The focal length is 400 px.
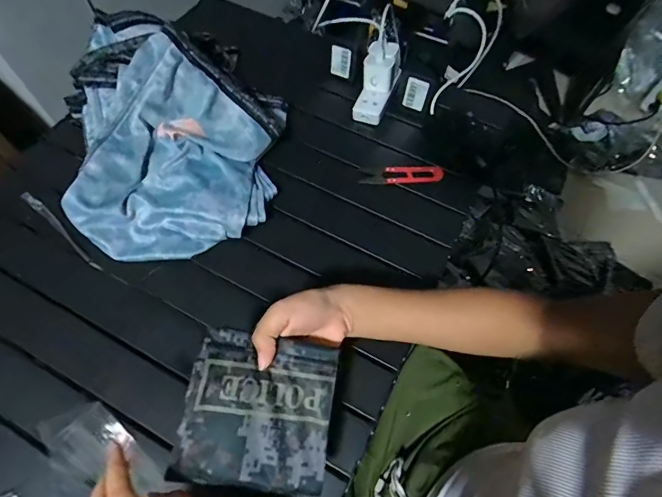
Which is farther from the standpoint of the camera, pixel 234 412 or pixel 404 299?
pixel 404 299

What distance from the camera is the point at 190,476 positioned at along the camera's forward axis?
309 mm

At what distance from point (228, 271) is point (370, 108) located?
12.49 inches

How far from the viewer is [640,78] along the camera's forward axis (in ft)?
3.725

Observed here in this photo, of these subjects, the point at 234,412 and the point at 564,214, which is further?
the point at 564,214

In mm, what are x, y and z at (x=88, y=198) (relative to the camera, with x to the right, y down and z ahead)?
(-275, -56, 454)

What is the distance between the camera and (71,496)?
1.232 ft

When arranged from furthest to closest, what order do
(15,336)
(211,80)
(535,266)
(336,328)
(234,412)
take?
(535,266) > (211,80) > (15,336) > (336,328) > (234,412)

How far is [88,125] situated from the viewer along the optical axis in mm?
521

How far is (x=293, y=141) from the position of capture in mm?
582

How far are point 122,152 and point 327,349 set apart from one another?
352mm

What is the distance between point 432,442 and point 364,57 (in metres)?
0.529

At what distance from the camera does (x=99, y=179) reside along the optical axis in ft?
1.514

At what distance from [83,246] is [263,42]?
527 millimetres

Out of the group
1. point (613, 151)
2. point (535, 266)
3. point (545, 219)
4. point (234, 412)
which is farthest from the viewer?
point (613, 151)

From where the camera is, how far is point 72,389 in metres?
0.422

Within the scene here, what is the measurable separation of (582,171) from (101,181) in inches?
44.43

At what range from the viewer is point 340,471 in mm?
398

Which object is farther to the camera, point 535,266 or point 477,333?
point 535,266

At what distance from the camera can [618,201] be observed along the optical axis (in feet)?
3.419

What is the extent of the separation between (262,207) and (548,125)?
3.172ft

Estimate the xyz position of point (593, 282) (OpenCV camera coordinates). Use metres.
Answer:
(0.596, 0.077, 0.906)

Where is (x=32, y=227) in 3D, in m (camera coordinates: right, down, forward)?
(-0.379, -0.027, 0.508)
